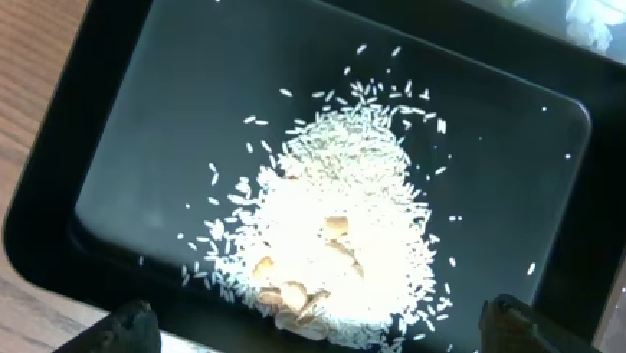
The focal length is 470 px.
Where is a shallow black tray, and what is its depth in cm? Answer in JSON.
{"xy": [202, 55], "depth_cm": 24.5}
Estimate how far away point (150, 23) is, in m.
0.245
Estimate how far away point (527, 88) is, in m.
0.254
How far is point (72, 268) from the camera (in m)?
0.227
